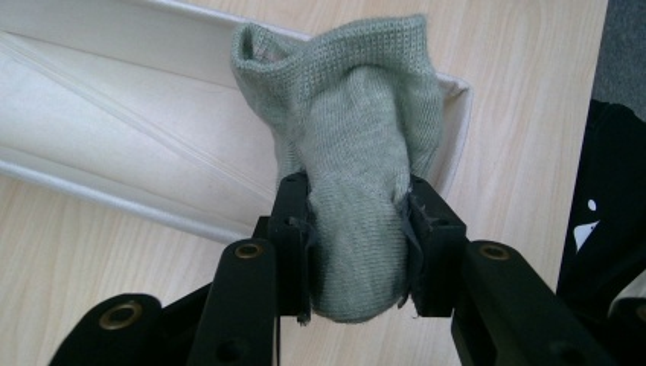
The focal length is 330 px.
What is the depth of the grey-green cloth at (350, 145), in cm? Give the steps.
Actual size ~ 7.5 cm
Endpoints: (326, 33), (386, 308)
Size in pixels = sqrt((386 - 326)**2 + (308 - 33)**2) = 281 px
Distance = focal length * actual size / size in pixels = 330 * 7.5 / 281 = 8.8 cm
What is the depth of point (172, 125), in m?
0.257
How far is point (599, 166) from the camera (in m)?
0.275
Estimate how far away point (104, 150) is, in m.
0.256
